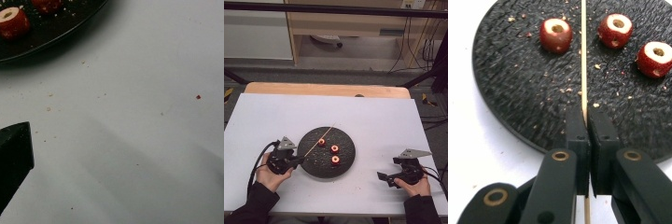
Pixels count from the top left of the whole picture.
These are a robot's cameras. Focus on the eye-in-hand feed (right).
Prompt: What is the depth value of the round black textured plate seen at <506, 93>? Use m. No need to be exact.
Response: 0.15 m

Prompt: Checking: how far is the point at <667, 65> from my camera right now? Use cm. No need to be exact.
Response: 16 cm

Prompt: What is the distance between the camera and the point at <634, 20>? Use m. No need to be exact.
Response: 0.21 m

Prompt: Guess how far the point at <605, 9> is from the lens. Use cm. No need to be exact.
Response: 21 cm

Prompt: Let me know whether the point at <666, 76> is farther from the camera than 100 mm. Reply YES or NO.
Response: YES

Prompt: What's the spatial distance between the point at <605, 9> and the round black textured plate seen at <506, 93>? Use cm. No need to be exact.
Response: 14 cm

